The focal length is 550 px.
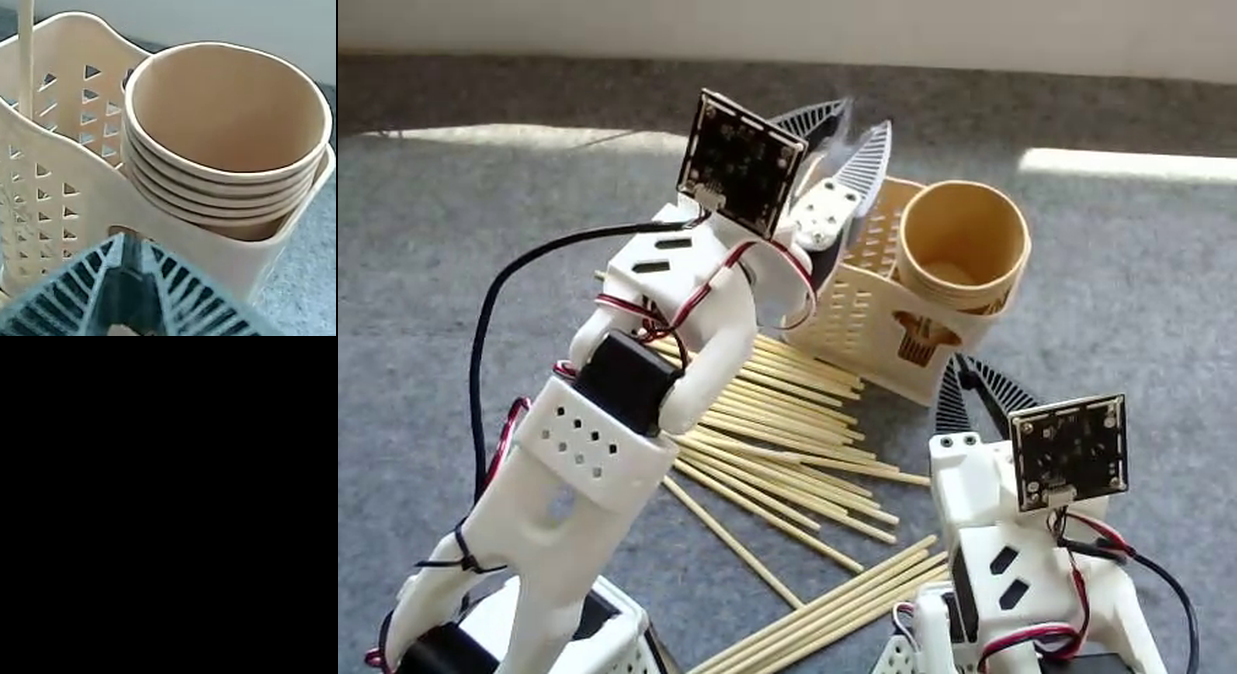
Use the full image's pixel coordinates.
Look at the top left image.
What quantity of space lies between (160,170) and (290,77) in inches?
2.69

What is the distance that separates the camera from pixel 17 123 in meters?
0.219

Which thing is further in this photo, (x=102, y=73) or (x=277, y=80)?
(x=102, y=73)

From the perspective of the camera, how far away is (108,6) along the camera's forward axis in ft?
1.754

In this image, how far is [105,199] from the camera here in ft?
0.692

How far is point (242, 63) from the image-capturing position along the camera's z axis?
0.219 metres

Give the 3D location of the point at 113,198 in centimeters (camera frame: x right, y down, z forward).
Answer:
(-2.0, 1.1, 20.7)

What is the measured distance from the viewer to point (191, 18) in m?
0.526

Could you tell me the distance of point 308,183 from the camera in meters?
0.196

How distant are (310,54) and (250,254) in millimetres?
381

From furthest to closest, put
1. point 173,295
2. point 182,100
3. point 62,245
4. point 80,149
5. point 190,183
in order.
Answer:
point 62,245 > point 182,100 > point 80,149 > point 190,183 > point 173,295

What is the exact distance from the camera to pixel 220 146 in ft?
0.801

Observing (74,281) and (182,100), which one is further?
(182,100)

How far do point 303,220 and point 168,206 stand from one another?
0.242m

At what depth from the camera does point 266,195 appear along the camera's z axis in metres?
0.179

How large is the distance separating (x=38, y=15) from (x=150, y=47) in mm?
119

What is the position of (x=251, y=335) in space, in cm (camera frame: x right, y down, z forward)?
(1.4, 2.9, 9.6)
